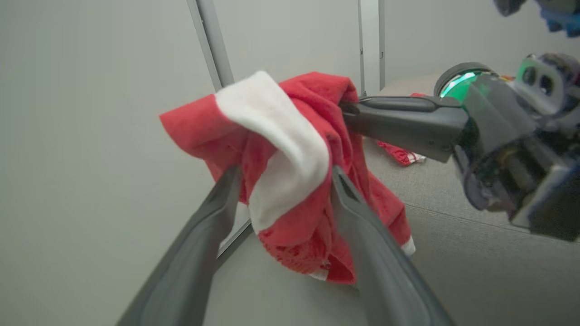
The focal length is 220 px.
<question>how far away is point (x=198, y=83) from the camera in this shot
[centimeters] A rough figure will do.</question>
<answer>Looking through the camera, point (x=198, y=83) is about 58 cm away.</answer>
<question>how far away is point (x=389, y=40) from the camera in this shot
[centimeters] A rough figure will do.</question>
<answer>Looking through the camera, point (x=389, y=40) is about 140 cm away.</answer>
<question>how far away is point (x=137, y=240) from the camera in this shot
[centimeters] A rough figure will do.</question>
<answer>Looking through the camera, point (x=137, y=240) is about 50 cm away.</answer>
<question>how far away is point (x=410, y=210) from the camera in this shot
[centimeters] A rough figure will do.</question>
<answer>Looking through the camera, point (x=410, y=210) is about 36 cm away.</answer>
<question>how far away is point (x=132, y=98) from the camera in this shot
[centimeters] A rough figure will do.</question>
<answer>Looking through the camera, point (x=132, y=98) is about 46 cm away.</answer>
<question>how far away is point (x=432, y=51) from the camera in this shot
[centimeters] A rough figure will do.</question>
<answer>Looking through the camera, point (x=432, y=51) is about 126 cm away.</answer>
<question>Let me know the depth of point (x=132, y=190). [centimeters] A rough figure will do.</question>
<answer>Point (x=132, y=190) sits 48 cm from the camera.</answer>
